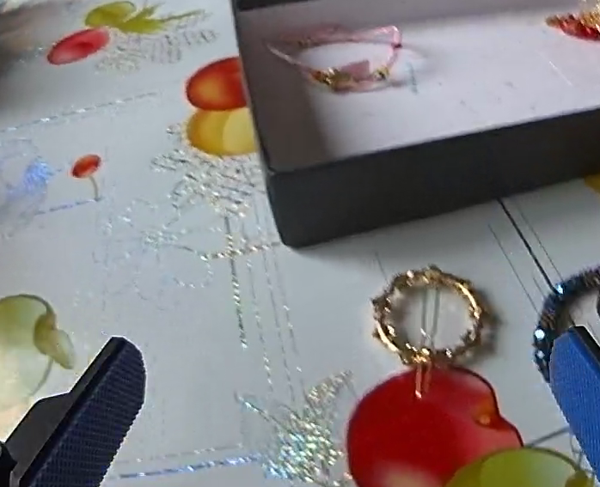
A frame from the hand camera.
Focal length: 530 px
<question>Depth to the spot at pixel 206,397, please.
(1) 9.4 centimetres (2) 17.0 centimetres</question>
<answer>2</answer>
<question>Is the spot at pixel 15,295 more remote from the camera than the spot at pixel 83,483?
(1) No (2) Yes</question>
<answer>2</answer>
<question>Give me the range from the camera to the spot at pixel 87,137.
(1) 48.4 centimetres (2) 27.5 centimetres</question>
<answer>2</answer>
